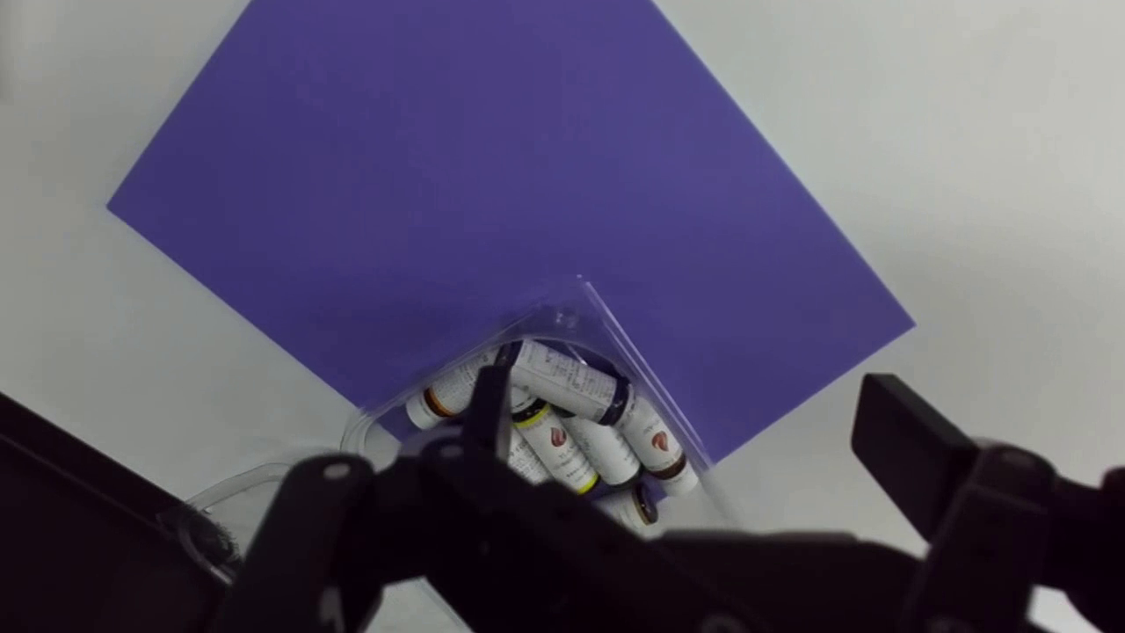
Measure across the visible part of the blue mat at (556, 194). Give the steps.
True span ≈ 24.5 cm
Opposite edges: (387, 407), (681, 39)
Span in the image = √((681 - 387)² + (407 - 39)²) = 471 px
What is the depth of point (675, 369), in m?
0.349
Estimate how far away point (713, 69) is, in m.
0.281
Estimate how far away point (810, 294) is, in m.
0.326
